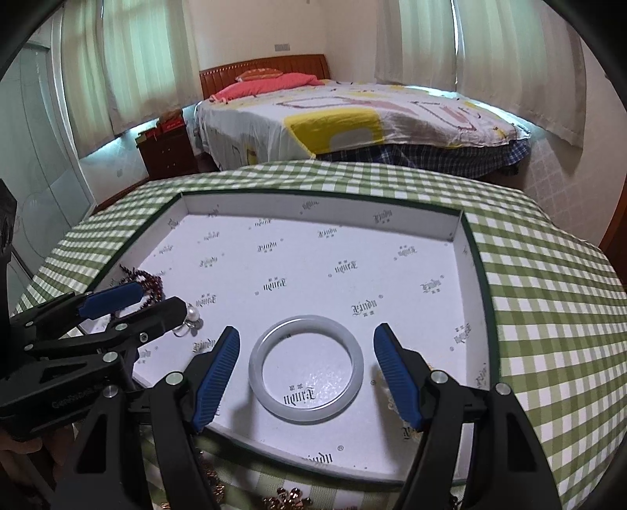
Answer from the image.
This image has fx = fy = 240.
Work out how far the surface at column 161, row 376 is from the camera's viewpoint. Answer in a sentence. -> The depth of the surface at column 161, row 376 is 0.14 metres.
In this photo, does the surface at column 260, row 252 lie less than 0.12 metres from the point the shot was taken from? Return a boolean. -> false
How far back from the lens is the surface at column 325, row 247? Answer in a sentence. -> The surface at column 325, row 247 has a depth from the camera of 0.22 metres.
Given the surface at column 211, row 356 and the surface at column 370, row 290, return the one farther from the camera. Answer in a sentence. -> Of the surface at column 211, row 356 and the surface at column 370, row 290, the one farther from the camera is the surface at column 370, row 290.
